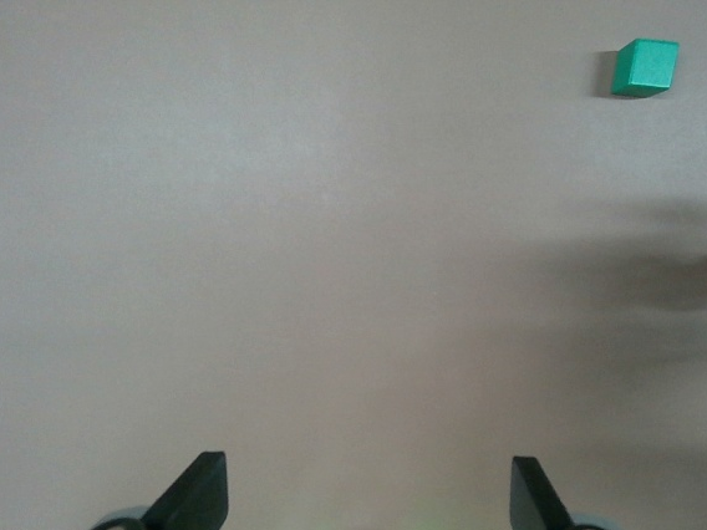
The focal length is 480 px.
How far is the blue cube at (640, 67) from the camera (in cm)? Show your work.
Physical size ≈ 6.1 cm
Opposite edges: (616, 65), (672, 71)
Apparent size = √((672 − 616)² + (71 − 65)²) = 56 px
Distance from the camera = focal length × physical size / apparent size = 480 × 6.1 / 56 = 52.3 cm
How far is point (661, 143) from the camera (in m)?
0.605
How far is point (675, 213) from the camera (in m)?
0.623
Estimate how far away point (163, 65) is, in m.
0.599
